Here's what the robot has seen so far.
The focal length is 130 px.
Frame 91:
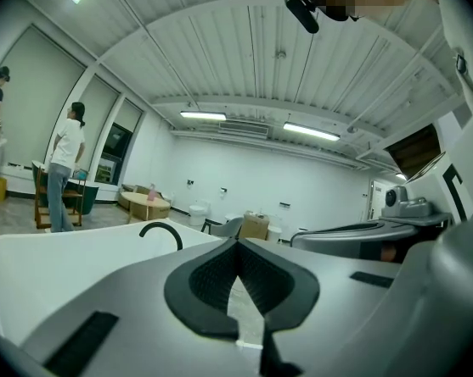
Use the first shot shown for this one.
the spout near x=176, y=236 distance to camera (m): 0.50
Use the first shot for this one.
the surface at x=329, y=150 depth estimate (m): 3.20
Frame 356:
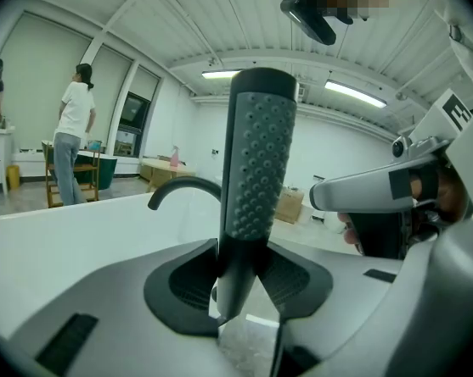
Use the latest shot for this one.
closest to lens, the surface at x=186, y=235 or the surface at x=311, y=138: surface at x=186, y=235
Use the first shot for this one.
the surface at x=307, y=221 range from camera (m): 3.21
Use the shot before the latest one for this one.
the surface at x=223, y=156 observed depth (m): 3.71
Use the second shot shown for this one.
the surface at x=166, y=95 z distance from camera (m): 2.46
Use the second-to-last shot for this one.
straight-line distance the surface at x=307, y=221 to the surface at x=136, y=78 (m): 5.41
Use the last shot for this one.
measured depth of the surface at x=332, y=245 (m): 1.78
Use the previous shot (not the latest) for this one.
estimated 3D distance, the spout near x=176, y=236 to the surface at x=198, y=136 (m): 3.55
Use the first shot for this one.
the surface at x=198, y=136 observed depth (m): 3.47
